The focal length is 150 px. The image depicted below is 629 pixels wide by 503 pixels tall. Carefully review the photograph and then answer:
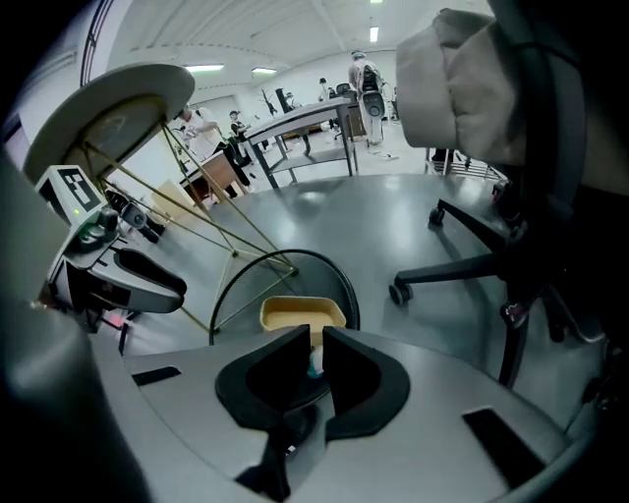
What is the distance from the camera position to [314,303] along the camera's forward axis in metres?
0.347

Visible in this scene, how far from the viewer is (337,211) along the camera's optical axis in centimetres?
71.0

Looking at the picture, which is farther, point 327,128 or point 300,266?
point 327,128

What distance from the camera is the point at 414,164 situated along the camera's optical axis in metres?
1.413

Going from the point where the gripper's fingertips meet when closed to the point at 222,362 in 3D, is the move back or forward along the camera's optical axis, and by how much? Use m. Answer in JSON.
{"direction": "back", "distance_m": 0.055}

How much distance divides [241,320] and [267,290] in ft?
0.499

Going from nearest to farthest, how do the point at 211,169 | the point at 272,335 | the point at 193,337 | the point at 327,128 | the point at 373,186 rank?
the point at 272,335
the point at 193,337
the point at 373,186
the point at 211,169
the point at 327,128

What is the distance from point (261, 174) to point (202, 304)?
8.946 feet

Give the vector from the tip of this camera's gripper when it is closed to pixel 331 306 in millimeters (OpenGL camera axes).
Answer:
(45, -77, -246)

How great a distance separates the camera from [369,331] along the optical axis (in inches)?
14.23

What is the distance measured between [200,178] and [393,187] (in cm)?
187.4

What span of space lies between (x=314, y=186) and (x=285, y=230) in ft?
1.391

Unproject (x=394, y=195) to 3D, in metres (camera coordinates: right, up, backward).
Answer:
(0.391, 0.287, -0.662)

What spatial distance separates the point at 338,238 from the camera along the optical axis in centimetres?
60.0

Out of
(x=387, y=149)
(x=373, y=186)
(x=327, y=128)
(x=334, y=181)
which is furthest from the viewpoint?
(x=327, y=128)

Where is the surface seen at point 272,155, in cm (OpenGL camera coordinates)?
(-118.1, 266.2, -352.1)

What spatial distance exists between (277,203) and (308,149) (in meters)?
0.526

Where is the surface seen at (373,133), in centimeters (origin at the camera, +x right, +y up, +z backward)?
(99.1, 206.6, -203.3)

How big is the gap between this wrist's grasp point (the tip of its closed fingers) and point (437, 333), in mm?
408

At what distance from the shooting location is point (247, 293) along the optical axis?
556 mm

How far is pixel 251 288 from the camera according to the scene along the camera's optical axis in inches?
22.30

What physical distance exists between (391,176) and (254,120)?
98.8 cm

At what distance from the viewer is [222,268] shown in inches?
27.84

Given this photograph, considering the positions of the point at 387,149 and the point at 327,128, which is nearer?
the point at 387,149

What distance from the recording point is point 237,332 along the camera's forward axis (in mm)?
458

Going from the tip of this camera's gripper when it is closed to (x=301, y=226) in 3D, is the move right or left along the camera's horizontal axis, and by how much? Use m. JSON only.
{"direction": "left", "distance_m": 0.066}

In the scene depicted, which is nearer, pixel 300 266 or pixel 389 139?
pixel 300 266
